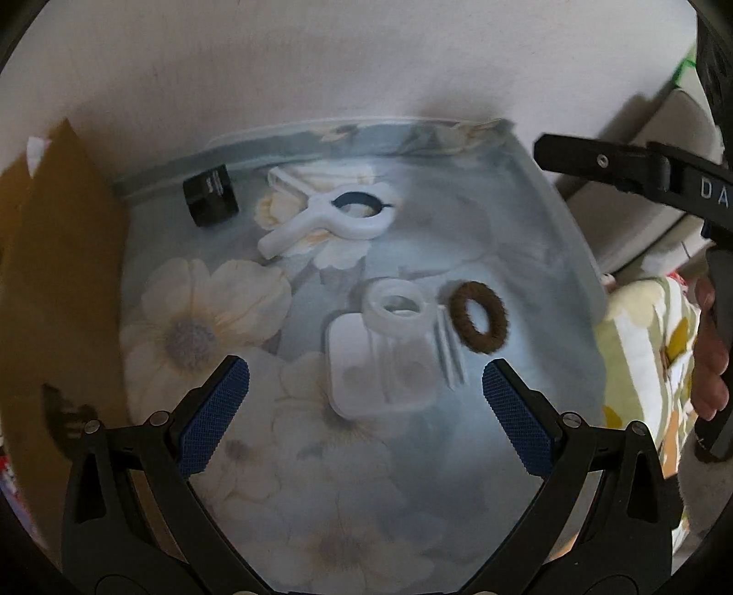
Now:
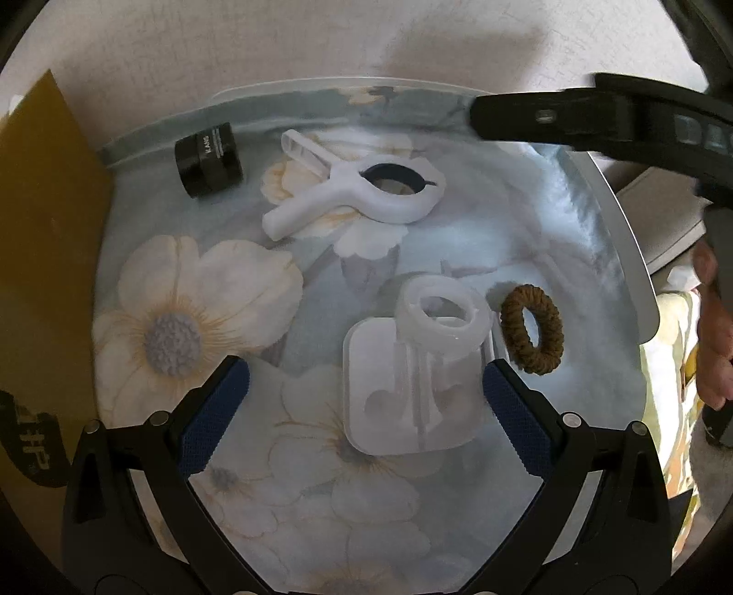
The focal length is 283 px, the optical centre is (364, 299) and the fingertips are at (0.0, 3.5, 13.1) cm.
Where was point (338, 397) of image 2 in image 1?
[323, 376]
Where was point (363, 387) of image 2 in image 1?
[341, 367]
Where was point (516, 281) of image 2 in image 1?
[465, 279]
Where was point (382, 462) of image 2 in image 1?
[361, 427]
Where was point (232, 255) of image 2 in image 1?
[235, 272]
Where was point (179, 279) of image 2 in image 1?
[194, 293]
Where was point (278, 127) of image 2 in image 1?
[264, 164]
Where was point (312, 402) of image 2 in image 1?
[304, 380]
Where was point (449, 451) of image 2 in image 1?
[413, 416]
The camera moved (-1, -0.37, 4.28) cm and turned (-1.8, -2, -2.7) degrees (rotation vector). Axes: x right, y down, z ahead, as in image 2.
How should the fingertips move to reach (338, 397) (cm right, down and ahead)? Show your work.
In image 1: (323, 376)
Lens distortion: small
Corrected for the turn = (323, 376) rotated by (1.8, 2, 2.7) degrees = (330, 364)
Disparity in y = 364 - 397 = -33 px
Pixels from centre = 364 - 299 = 65 px
Depth = (focal length * move down - pixels from centre * move ahead) / disparity = (283 * (-0.37) - 65 * 4.28) / (-33) = (-104.71 - 278.2) / (-33) = -382.91 / (-33) = 11.6 cm
Right of the camera ~ -1.1 cm
Down from the camera ~ 4.2 cm
From the fingertips = (right, down, depth) - fingertips = (-1.1, 4.2, 11.6) - (0.0, 3.5, 13.1) = (-1.1, 0.7, -1.5) cm
Between the fingers? yes
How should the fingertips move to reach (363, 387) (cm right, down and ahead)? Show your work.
In image 1: (341, 367)
Lens distortion: small
Corrected for the turn = (341, 367) rotated by (1.8, 2, 2.7) degrees = (348, 357)
Disparity in y = 357 - 387 = -30 px
Pixels from centre = 357 - 299 = 58 px
Depth = (focal length * move down - pixels from centre * move ahead) / disparity = (283 * (-0.37) - 58 * 4.28) / (-30) = (-104.71 - 248.24) / (-30) = -352.95 / (-30) = 11.8 cm
Right of the camera = (x - centre x) * depth / focal length = (363 - 364) * 11.8 / 283 = 0.0 cm
Down from the camera = (y - centre y) * depth / focal length = (387 - 299) * 11.8 / 283 = 3.7 cm
From the fingertips = (right, down, depth) - fingertips = (0.0, 3.7, 11.8) - (0.0, 3.5, 13.1) = (0.0, 0.2, -1.3) cm
Between the fingers? yes
